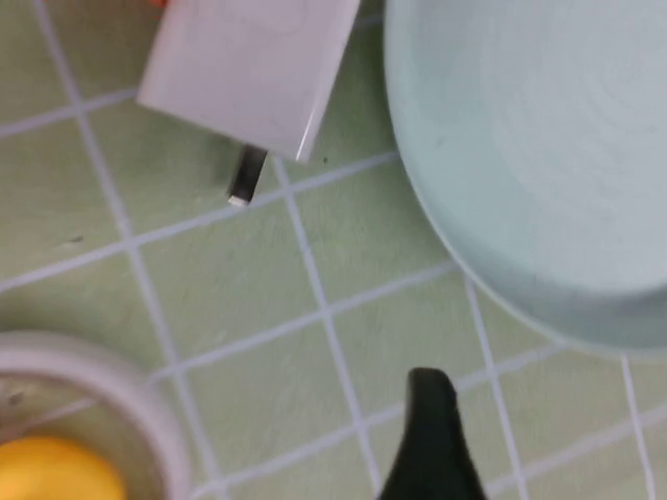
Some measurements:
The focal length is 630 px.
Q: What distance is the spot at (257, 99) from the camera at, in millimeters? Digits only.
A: 160
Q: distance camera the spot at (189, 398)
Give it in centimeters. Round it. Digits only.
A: 19
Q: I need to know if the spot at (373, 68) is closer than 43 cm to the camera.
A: yes
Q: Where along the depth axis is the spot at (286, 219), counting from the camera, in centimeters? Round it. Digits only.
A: 20
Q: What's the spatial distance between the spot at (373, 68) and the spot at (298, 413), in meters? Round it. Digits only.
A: 0.11
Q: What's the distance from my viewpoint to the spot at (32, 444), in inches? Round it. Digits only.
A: 7
